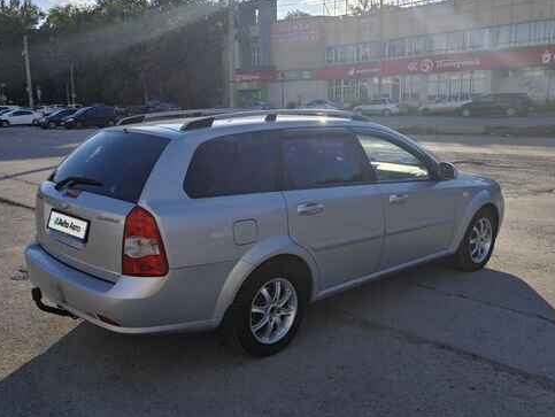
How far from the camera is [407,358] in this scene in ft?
12.7

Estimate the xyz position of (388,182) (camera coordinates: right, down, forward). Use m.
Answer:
(0.89, -0.21, 4.66)

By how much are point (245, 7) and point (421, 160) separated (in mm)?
68805

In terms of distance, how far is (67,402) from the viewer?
10.6 feet

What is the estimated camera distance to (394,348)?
13.2ft

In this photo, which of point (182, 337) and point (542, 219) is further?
point (542, 219)

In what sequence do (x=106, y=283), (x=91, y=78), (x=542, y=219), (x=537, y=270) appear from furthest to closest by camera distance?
1. (x=91, y=78)
2. (x=542, y=219)
3. (x=537, y=270)
4. (x=106, y=283)

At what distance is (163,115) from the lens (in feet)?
15.0

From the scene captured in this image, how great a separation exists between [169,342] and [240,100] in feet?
221

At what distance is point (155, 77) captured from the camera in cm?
6157

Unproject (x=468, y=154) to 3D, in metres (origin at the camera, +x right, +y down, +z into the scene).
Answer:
(5.30, -1.52, 16.42)

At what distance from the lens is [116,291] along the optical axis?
3287 millimetres

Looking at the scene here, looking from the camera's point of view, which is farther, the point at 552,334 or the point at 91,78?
the point at 91,78

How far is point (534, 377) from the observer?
3638mm

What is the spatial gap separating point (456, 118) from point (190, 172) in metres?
41.2

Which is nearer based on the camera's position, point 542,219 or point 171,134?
point 171,134

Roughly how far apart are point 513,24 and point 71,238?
177 feet

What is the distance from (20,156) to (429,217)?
1535 centimetres

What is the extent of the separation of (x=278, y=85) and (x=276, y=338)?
65885mm

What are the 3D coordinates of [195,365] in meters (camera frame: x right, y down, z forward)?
(-0.54, 1.03, 3.71)

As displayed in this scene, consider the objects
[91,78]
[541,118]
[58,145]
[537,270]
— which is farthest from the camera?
[91,78]

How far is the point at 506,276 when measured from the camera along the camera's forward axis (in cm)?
558

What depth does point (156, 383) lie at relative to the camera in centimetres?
349
